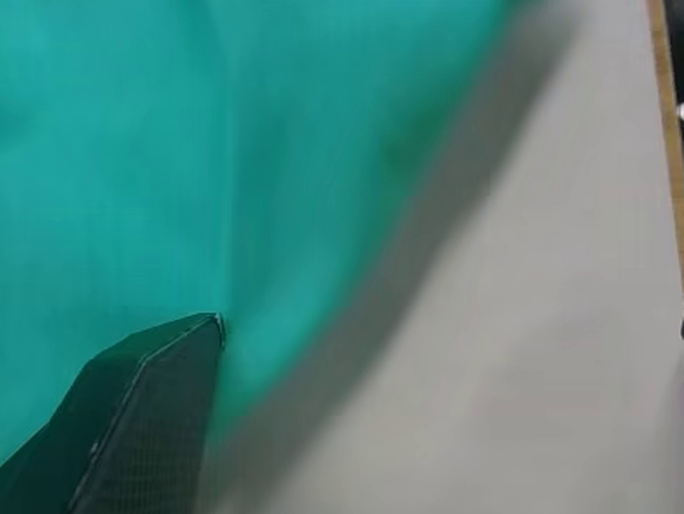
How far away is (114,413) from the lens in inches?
2.68

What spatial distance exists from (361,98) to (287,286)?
0.098ft

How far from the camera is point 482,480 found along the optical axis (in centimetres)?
10.8

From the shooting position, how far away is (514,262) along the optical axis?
4.46 inches

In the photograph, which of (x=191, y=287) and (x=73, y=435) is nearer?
(x=73, y=435)

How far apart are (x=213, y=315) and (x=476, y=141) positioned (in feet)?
0.186

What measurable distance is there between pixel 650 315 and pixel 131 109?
0.295ft

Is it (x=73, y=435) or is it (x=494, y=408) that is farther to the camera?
(x=494, y=408)

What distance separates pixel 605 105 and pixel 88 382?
0.311 feet

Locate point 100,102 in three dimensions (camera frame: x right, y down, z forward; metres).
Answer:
(-0.039, -0.025, 0.111)

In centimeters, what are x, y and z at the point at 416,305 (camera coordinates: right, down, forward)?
(1.3, 0.8, 11.6)

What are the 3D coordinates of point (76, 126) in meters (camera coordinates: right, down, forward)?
(-0.042, -0.021, 0.110)

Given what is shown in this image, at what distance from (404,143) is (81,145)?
51 millimetres

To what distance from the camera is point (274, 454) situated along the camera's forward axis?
113mm

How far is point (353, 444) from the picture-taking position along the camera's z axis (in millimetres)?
112

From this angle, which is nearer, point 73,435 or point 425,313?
point 73,435

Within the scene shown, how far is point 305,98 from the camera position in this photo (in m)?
0.102

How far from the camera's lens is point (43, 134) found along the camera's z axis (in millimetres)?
110

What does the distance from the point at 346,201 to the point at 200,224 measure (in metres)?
0.022

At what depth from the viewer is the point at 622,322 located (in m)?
0.108

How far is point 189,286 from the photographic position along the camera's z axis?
0.333 ft
